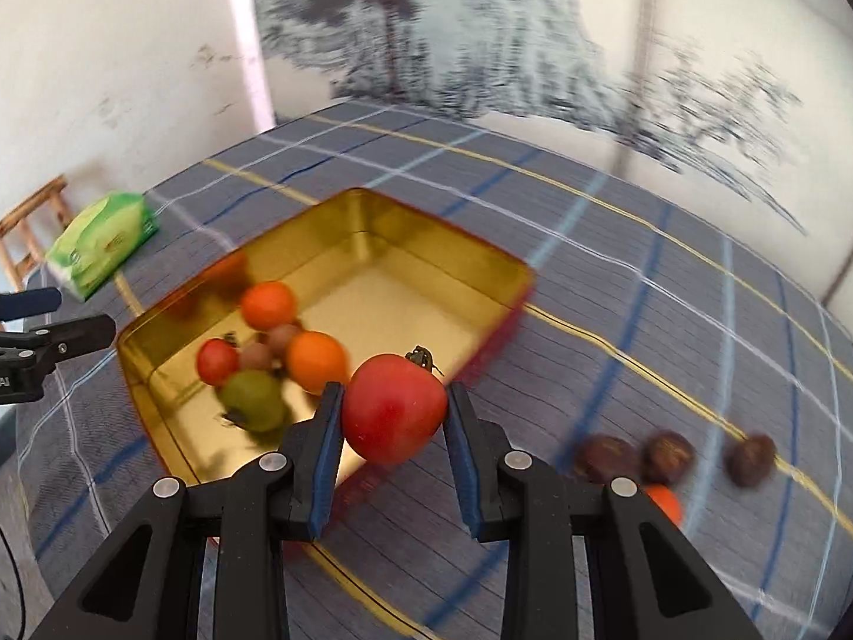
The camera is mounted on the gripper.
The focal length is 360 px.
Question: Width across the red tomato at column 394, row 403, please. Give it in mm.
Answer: About 29 mm, judging by the image.

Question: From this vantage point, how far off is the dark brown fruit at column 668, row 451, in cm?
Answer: Its depth is about 15.0 cm.

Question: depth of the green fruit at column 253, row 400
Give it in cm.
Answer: Around 18.0 cm.

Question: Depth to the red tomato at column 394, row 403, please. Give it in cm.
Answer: 9.8 cm or so.

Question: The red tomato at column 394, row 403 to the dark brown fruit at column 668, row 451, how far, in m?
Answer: The distance is about 0.177 m.

